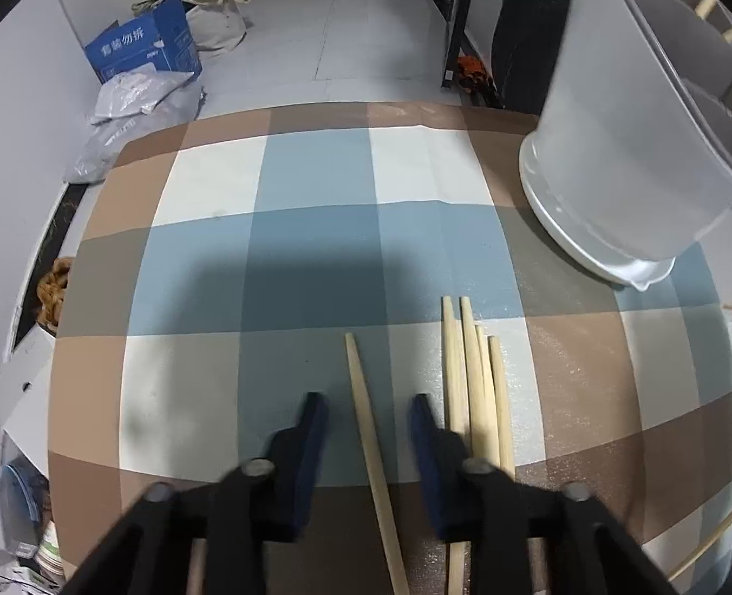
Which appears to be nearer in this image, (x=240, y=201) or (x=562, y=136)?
(x=562, y=136)

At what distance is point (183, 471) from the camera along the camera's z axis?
10.8 centimetres

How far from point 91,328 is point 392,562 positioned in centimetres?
18.0

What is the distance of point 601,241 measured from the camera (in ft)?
0.430

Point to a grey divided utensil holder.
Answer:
(631, 133)

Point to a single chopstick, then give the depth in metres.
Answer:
[366, 432], 0.116 metres

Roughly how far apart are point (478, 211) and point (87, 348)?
21.5 centimetres

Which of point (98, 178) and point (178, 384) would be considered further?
point (98, 178)

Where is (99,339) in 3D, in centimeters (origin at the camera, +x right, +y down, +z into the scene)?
(-13.5, 1.8, 12.9)

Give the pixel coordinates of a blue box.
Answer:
(143, 48)

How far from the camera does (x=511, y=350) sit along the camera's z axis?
132mm

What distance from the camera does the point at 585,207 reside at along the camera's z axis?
0.412 ft

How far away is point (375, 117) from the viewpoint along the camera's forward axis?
0.190 meters

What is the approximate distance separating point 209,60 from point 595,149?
4.763ft

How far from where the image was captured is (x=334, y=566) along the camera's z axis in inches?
3.74

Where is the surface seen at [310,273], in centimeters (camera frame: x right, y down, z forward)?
(-2.4, -1.1, 14.5)

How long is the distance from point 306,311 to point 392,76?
103.4 cm

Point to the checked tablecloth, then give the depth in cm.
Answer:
[268, 259], 14.7 cm

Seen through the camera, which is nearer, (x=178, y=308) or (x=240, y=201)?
(x=178, y=308)

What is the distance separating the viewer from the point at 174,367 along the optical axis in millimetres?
126

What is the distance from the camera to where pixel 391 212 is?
15.9cm
